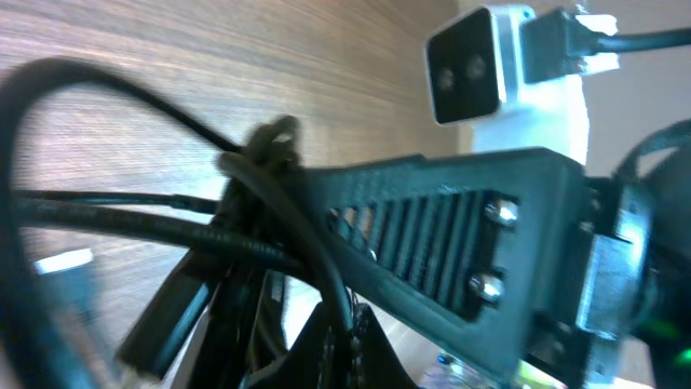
Range to point [339, 314] (cm)?
It's 8.1 centimetres away.
What's the spatial distance between point [601, 146] and point [323, 37] (cm)?
Best guess: 57.5 centimetres.
Looking at this photo, what's the depth of point [371, 139] (cm)?
49.1 centimetres or so.
Distance of point [441, 230] relative to point [371, 139] (cm)?
I'd say 40.5 centimetres.
distance from camera to point [253, 251] (cm)?
8.8 centimetres, roughly.
What's the distance from my viewpoint to point [323, 37] (cm)?
Maybe 39.5 centimetres.
Estimate the distance between the camera and point [534, 285]. I need it in cm.
Somewhere near 9.3 centimetres.
